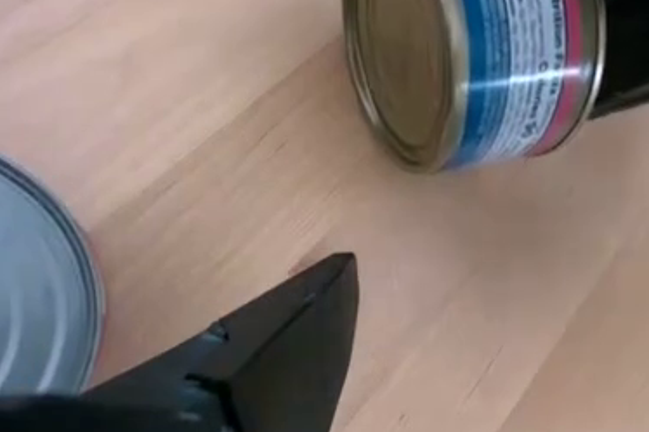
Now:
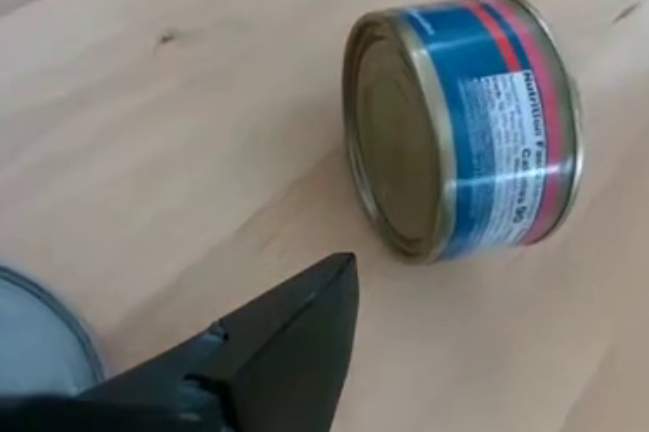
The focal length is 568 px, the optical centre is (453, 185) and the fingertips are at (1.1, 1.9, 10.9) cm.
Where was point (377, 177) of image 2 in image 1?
[377, 77]
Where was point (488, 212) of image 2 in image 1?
[498, 126]
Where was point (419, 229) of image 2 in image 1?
[422, 137]
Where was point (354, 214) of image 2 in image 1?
[353, 113]
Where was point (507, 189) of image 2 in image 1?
[520, 103]
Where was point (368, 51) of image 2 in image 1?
out of view
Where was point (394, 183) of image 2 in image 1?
[397, 84]
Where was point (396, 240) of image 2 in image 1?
[397, 145]
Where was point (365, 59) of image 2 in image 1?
out of view
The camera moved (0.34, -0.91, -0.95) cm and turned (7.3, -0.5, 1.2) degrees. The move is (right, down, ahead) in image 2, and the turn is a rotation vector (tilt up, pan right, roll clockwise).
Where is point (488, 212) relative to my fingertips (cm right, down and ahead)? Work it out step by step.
In image 1: (498, 126)
Lens distortion: small
Without the rotation = (498, 126) rotated by (-7.3, 0.5, -1.2) degrees = (502, 198)
Parallax in x = 502 - 488 = 14 px
Pixels from centre = 502 - 453 = 49 px
Depth = (focal length * move right - pixels from centre * move ahead) / parallax = (568 * 0.34 - 49 * (-0.95)) / 14 = (193.12 - (-46.55)) / 14 = 239.67 / 14 = 17.1 cm
Right of the camera = (x - centre x) * depth / focal length = (488 - 453) * 17.1 / 568 = 1.1 cm
Down from the camera = (y - centre y) * depth / focal length = (212 - 185) * 17.1 / 568 = 0.8 cm
Offset = (right, down, depth) - fingertips = (1.1, 0.8, 17.1) - (1.1, 1.9, 10.9) = (0.0, -1.1, 6.2) cm
Between the fingers? no
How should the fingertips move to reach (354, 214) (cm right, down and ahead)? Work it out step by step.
In image 1: (353, 113)
Lens distortion: small
Without the rotation = (353, 113) rotated by (-7.3, 0.5, -1.2) degrees = (358, 188)
Parallax in y = 188 - 214 = -26 px
Pixels from centre = 188 - 185 = 3 px
Depth = (focal length * move down - pixels from centre * move ahead) / parallax = (568 * (-0.91) - 3 * (-0.95)) / (-26) = (-516.88 - (-2.85)) / (-26) = -514.03 / (-26) = 19.8 cm
Right of the camera = (x - centre x) * depth / focal length = (354 - 453) * 19.8 / 568 = -3.5 cm
Down from the camera = (y - centre y) * depth / focal length = (214 - 185) * 19.8 / 568 = 1.0 cm
Offset = (right, down, depth) - fingertips = (-3.5, 1.0, 19.8) - (1.1, 1.9, 10.9) = (-4.6, -0.9, 8.9) cm
Between the fingers? no
